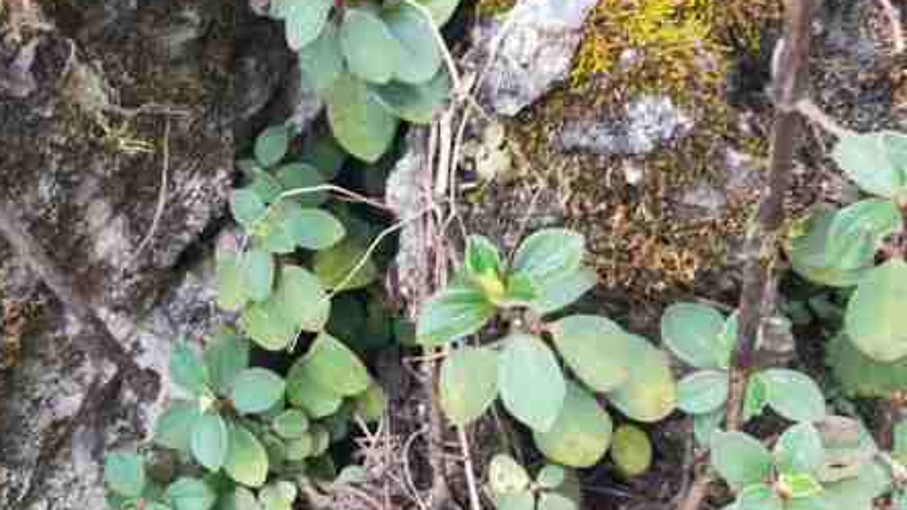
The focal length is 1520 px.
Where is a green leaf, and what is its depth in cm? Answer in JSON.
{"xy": [531, 381], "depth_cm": 36.4}
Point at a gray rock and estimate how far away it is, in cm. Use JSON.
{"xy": [533, 44], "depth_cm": 39.6}
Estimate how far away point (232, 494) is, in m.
0.456
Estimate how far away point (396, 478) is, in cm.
44.7
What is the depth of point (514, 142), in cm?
40.3
